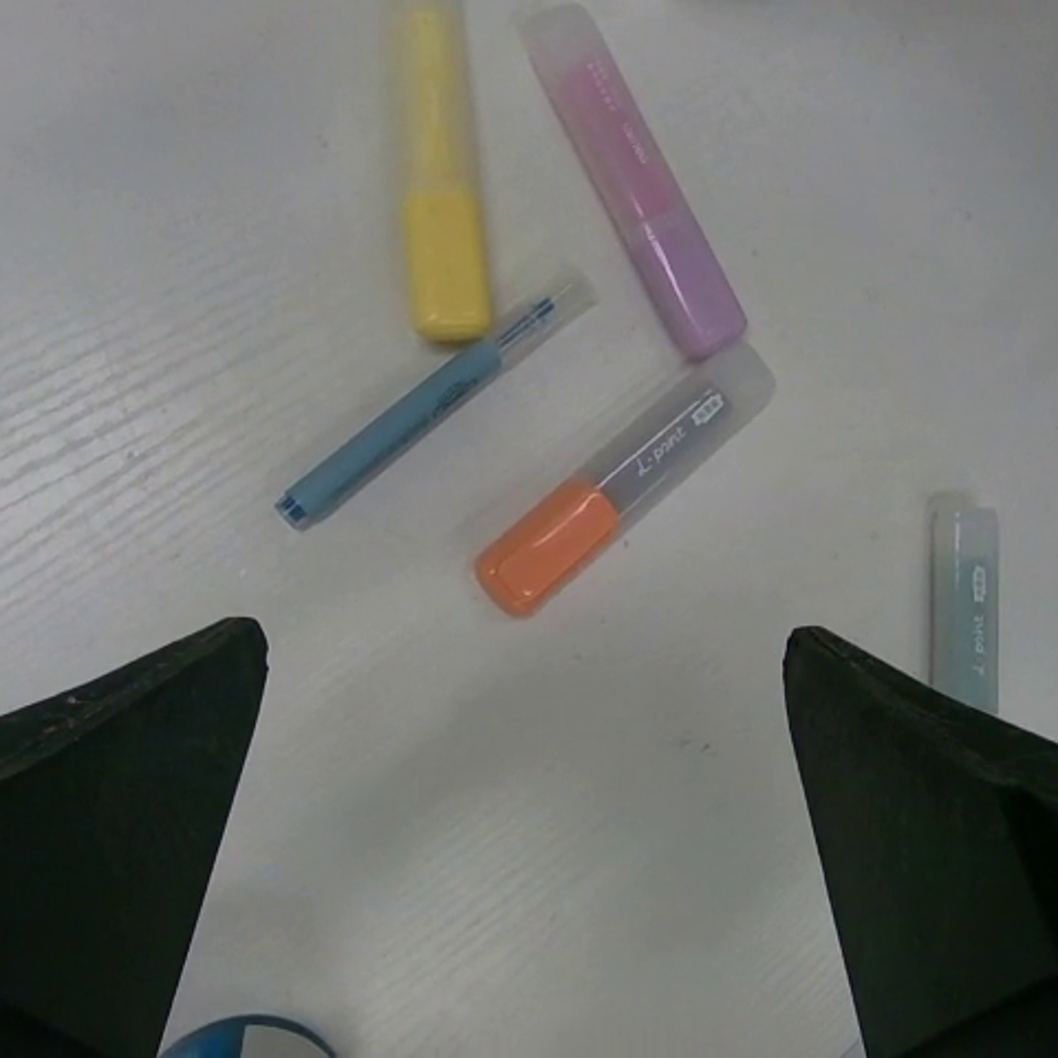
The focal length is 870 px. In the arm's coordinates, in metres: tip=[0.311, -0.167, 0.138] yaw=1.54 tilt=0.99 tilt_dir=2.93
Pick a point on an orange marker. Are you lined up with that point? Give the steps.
Orange marker: pixel (567, 530)
Going straight down, the gripper lands at: (429, 627)
Offset right in the picture ≈ 0.039 m
Offset up in the picture ≈ 0.029 m
Picture right, in the arm's axes = (cos(yaw), sin(yaw)) = (cos(1.54), sin(1.54)) = (0.031, 1.000)
Picture up, in the arm's axes = (-sin(yaw), cos(yaw)) = (-1.000, 0.031)
Move = offset right × picture right + offset up × picture up = 0.039 × (0.031, 1.000) + 0.029 × (-1.000, 0.031) = (-0.028, 0.040) m
New position = tip + move = (0.311, -0.167) + (-0.028, 0.040) = (0.283, -0.127) m
Length of the move = √((-0.028)² + 0.040²) = 0.049 m
Lined up (within 0.02 m)? 0.049 ≥ 0.02, so no
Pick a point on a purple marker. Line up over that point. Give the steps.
Purple marker: pixel (571, 60)
Going straight down, the gripper lands at: (429, 627)
Offset right in the picture ≈ 0.041 m
Offset up in the picture ≈ 0.184 m
Picture right, in the arm's axes = (cos(yaw), sin(yaw)) = (cos(1.54), sin(1.54)) = (0.031, 1.000)
Picture up, in the arm's axes = (-sin(yaw), cos(yaw)) = (-1.000, 0.031)
Move = offset right × picture right + offset up × picture up = 0.041 × (0.031, 1.000) + 0.184 × (-1.000, 0.031) = (-0.183, 0.047) m
New position = tip + move = (0.311, -0.167) + (-0.183, 0.047) = (0.128, -0.120) m
Length of the move = √((-0.183)² + 0.047²) = 0.189 m
Already lined up (within 0.02 m)? 0.189 ≥ 0.02, so no
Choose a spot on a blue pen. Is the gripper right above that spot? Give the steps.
Blue pen: pixel (523, 329)
Going straight down, the gripper lands at: (429, 627)
Offset right in the picture ≈ 0.027 m
Offset up in the picture ≈ 0.093 m
Picture right, in the arm's axes = (cos(yaw), sin(yaw)) = (cos(1.54), sin(1.54)) = (0.031, 1.000)
Picture up, in the arm's axes = (-sin(yaw), cos(yaw)) = (-1.000, 0.031)
Move = offset right × picture right + offset up × picture up = 0.027 × (0.031, 1.000) + 0.093 × (-1.000, 0.031) = (-0.092, 0.030) m
New position = tip + move = (0.311, -0.167) + (-0.092, 0.030) = (0.219, -0.137) m
Length of the move = √((-0.092)² + 0.030²) = 0.097 m
Lined up (within 0.02 m)? 0.097 ≥ 0.02, so no
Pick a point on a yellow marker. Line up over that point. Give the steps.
Yellow marker: pixel (444, 232)
Going straight down, the gripper lands at: (429, 627)
Offset right in the picture ≈ -0.001 m
Offset up in the picture ≈ 0.115 m
Picture right, in the arm's axes = (cos(yaw), sin(yaw)) = (cos(1.54), sin(1.54)) = (0.031, 1.000)
Picture up, in the arm's axes = (-sin(yaw), cos(yaw)) = (-1.000, 0.031)
Move = offset right × picture right + offset up × picture up = -0.001 × (0.031, 1.000) + 0.115 × (-1.000, 0.031) = (-0.115, 0.003) m
New position = tip + move = (0.311, -0.167) + (-0.115, 0.003) = (0.196, -0.164) m
Length of the move = √((-0.115)² + 0.003²) = 0.115 m
Already lined up (within 0.02 m)? 0.115 ≥ 0.02, so no
